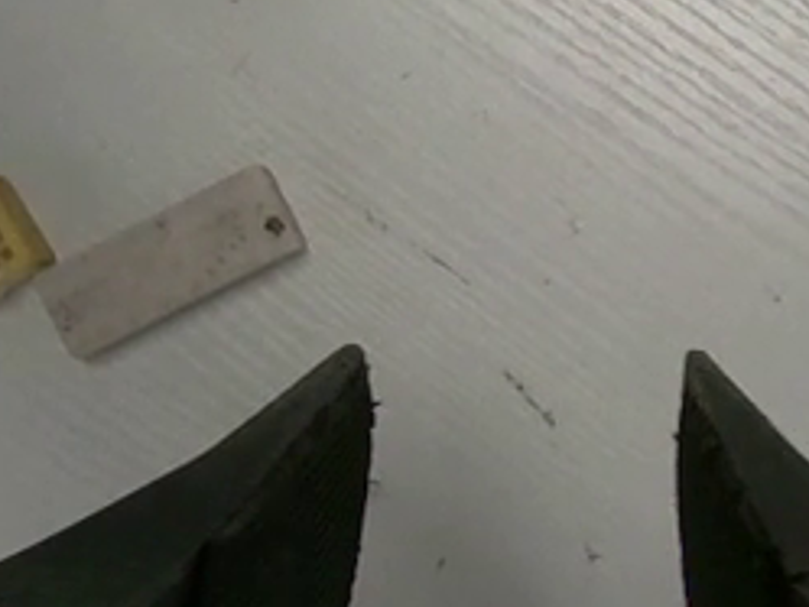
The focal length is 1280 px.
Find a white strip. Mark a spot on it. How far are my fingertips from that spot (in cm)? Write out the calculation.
Where the fingertips would meet: at (521, 381), depth: about 14.9 cm
White strip: at (225, 235), depth: about 26.8 cm
Ahead = object depth - fingertip depth = 26.8 - 14.9 = 11.9 cm
Right of the fingertips: about -6.7 cm
Down from the fingertips: about -1.8 cm
Distance = sqrt(ahead^2 + right^2 + down^2) = sqrt(11.9^2 + (-6.7)^2 + (-1.8)^2) = 13.8 cm
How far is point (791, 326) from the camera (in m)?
0.281
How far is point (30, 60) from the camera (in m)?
0.278
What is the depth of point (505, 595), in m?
0.280
